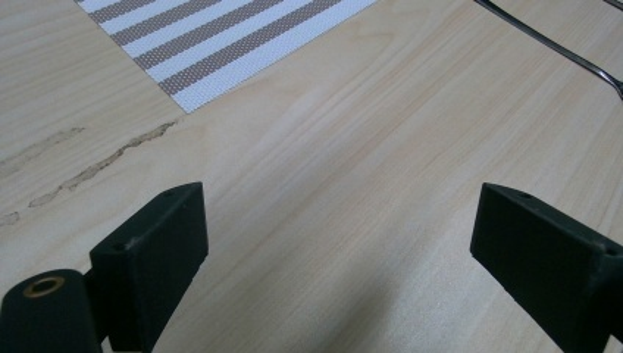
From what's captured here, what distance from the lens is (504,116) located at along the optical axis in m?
0.180

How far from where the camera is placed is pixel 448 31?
8.30 inches

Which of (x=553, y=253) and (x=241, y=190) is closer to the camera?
(x=553, y=253)

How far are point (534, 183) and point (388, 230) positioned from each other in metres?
0.085

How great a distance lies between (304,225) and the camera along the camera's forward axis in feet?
0.447

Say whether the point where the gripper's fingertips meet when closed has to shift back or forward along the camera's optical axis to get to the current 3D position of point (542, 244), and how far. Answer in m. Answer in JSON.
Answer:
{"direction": "back", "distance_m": 0.040}

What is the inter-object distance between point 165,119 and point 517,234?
149 millimetres

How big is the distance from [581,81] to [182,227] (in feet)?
0.824

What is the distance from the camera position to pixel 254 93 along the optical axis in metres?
0.167

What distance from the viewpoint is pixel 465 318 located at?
12.6 cm

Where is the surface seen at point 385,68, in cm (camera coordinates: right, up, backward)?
(4.5, 6.3, -18.7)

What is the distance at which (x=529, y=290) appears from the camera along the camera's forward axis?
7.7 centimetres

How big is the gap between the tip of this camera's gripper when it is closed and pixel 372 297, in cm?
4.6

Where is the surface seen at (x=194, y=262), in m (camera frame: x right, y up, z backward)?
(-0.029, -0.022, -0.081)

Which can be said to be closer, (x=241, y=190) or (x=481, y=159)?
(x=241, y=190)

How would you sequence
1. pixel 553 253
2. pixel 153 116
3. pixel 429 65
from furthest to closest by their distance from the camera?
pixel 429 65, pixel 153 116, pixel 553 253

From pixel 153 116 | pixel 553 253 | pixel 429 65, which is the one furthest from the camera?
pixel 429 65

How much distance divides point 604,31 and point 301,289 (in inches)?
11.22

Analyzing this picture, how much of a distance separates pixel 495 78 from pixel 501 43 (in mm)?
37

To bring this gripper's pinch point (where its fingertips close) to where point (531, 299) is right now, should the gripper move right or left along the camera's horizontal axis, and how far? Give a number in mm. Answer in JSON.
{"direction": "right", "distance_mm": 43}

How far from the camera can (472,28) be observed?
216mm

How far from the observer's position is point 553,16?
23.3 centimetres

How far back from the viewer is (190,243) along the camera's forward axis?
0.079m

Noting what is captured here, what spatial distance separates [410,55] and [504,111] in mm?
64

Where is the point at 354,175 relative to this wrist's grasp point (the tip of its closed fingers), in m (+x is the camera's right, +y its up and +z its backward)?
(0.011, 0.007, -0.038)

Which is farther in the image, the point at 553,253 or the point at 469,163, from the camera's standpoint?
the point at 469,163

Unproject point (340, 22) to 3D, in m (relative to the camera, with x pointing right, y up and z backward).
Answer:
(0.019, 0.097, -0.202)
